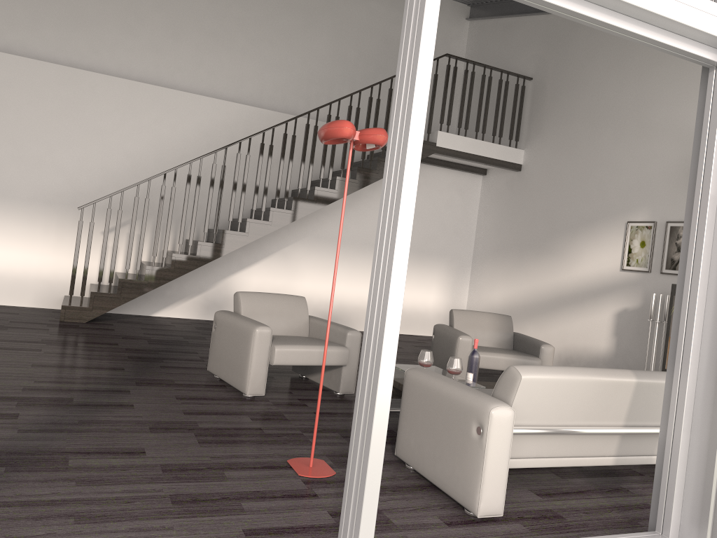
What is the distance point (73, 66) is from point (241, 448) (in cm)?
714

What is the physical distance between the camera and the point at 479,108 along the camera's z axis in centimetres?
895

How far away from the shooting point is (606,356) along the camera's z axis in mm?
7380

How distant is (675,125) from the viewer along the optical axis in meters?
6.89

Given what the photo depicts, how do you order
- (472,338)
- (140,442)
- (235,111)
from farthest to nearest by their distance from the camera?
(235,111) → (472,338) → (140,442)

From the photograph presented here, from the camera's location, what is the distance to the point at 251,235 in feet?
25.2

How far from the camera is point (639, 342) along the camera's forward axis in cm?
697

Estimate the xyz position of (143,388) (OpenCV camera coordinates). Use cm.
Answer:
(-153, 102, 442)

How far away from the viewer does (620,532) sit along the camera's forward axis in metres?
2.89

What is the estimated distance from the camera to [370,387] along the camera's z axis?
2.06 meters

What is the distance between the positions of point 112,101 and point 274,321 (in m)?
4.39

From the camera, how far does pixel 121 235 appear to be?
26.2 ft

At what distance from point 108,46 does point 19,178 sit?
243cm

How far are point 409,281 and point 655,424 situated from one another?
646 centimetres

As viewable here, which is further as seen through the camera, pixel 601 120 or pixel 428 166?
pixel 428 166

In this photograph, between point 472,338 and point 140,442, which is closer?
point 140,442

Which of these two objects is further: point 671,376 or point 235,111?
point 235,111

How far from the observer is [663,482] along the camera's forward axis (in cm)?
276

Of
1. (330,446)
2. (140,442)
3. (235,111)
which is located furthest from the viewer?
(235,111)

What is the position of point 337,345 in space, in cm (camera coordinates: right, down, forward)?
(-16, 78, 483)

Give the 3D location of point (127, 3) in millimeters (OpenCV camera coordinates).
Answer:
(-3293, -3440, 8856)

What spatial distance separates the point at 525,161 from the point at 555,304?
2.24 m

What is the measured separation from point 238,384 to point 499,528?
2361 mm
